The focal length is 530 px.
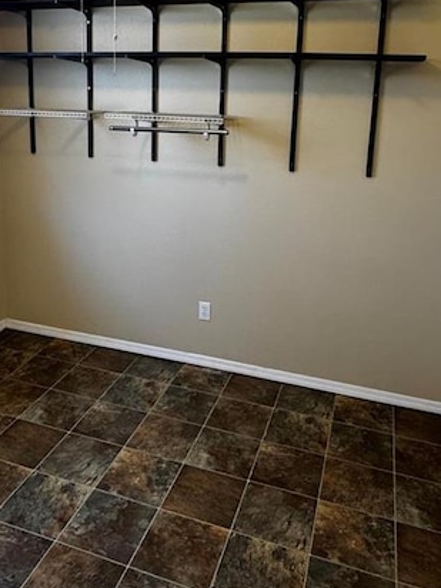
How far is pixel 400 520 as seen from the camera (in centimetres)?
242

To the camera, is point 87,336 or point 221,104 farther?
point 87,336

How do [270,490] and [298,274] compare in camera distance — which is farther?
[298,274]

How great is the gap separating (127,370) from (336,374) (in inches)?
48.5

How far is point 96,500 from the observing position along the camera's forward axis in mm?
2374

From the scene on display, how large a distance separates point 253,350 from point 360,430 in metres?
0.72

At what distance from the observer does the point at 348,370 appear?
3218mm

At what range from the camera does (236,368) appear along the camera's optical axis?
3.39m

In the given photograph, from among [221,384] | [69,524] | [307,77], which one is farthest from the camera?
[221,384]

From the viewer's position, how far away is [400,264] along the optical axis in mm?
2929

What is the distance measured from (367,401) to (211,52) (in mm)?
2136

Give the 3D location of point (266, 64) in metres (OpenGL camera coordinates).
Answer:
(0.24, 1.23, -2.71)

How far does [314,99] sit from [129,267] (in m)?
1.51

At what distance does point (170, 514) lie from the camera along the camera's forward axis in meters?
2.34

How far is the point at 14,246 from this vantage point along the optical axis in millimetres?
3541

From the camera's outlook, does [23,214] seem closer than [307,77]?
No

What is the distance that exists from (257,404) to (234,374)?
0.32m

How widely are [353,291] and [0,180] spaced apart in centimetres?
234

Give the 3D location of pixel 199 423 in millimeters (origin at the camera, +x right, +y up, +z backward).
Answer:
(-126, -642, -2923)

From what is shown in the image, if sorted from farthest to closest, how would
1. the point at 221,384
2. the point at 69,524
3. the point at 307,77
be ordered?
the point at 221,384 > the point at 307,77 > the point at 69,524

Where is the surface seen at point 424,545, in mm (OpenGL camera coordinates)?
(761, -925, -2306)

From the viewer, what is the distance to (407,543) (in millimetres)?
2312

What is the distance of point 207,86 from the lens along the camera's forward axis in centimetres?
283
